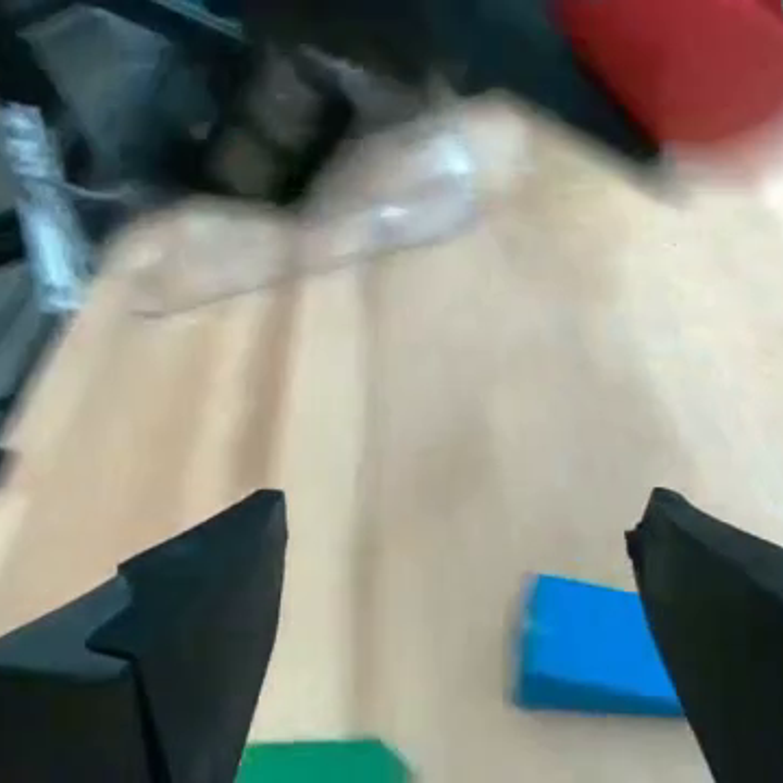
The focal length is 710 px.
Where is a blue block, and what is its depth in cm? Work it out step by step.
Location: (594, 670)
Edges: (597, 712), (606, 589)
Apparent span = sqrt((606 - 597)^2 + (712 - 589)^2) = 123 px
Actual span: about 3.2 cm
Depth = focal length * actual span / apparent span = 710 * 3.2 / 123 = 18.5 cm
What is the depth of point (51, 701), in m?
0.045
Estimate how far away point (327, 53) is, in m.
0.134
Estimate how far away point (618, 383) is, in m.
0.273
